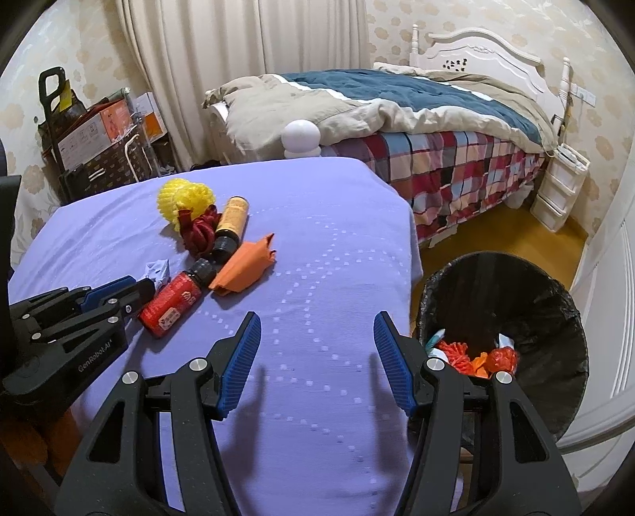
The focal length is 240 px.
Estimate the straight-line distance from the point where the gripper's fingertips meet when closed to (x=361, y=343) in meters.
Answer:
0.029

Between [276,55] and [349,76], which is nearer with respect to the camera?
[349,76]

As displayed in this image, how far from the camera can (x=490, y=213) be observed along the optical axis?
121.9 centimetres

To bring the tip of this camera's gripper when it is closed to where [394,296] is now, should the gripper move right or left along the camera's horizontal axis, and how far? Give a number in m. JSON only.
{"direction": "right", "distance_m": 0.052}

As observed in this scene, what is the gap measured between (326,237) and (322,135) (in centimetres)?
25.5

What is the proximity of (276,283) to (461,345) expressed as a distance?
27.8cm

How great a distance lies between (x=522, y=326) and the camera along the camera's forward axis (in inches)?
10.88

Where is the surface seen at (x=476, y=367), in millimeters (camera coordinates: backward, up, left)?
(-267, -158, -225)

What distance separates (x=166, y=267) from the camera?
0.176m

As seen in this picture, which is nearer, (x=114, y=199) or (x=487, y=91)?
(x=114, y=199)

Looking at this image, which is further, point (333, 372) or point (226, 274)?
point (226, 274)

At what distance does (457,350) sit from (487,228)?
1.166 meters

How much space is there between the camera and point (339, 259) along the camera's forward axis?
18.5 centimetres

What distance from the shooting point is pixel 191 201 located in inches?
7.89

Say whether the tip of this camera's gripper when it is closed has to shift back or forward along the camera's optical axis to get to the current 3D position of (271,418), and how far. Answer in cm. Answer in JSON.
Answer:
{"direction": "back", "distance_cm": 2.1}

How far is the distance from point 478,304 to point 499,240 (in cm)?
109.6

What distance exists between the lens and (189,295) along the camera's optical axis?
156mm

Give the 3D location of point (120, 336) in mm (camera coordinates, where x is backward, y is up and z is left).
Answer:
(-90, -41, 101)

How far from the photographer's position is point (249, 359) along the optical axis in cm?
9.4

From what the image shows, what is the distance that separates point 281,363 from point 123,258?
221mm

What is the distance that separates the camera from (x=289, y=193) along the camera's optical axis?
258 mm

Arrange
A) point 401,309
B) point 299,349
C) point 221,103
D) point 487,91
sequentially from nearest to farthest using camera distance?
point 299,349 < point 401,309 < point 221,103 < point 487,91

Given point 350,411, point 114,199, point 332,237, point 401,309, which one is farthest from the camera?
point 114,199

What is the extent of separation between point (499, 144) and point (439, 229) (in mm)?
438

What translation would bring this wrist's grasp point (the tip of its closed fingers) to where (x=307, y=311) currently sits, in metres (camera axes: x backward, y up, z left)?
(-0.026, 0.001, 0.008)

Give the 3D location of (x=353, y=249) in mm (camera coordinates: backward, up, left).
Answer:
(-192, 5, -28)

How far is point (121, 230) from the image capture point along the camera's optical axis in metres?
0.250
